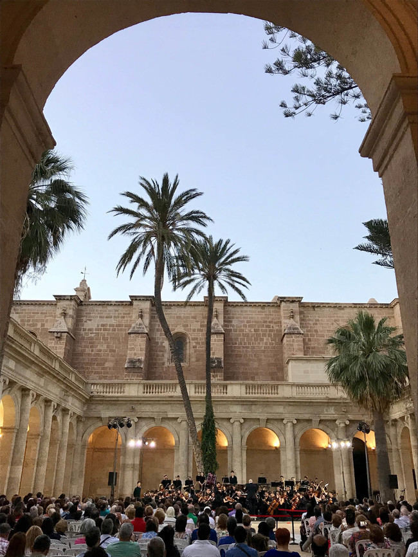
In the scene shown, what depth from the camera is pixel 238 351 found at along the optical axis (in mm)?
30531

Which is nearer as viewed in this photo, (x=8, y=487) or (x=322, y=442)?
(x=8, y=487)

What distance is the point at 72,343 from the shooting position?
30.5 metres

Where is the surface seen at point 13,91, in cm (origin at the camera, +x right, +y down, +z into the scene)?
(-182, -174, 446)

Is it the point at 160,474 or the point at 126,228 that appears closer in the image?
the point at 126,228

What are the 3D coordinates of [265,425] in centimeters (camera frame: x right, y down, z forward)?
(290, 749, 2447)

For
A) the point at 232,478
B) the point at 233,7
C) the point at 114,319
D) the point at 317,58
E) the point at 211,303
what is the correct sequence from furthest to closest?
the point at 114,319, the point at 211,303, the point at 232,478, the point at 317,58, the point at 233,7

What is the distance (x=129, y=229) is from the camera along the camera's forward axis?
2177cm

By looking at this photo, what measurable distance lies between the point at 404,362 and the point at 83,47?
16.0m

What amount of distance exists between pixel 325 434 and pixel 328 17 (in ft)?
81.3

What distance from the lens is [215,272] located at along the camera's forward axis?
2464 centimetres

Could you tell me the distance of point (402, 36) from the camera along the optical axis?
459 centimetres

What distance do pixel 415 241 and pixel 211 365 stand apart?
24264 millimetres

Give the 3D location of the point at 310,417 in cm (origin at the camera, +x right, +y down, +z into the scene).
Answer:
(516, 706, 2447)

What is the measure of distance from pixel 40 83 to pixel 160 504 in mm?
10605

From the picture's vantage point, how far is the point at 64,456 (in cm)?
2144

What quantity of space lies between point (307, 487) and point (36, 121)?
17.9 metres

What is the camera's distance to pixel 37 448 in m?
18.6

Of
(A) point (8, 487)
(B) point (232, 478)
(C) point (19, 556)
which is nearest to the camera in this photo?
(C) point (19, 556)

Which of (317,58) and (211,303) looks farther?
(211,303)

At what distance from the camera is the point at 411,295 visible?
4.27 meters

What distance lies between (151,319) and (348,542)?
2466 centimetres

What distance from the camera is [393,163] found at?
475 cm
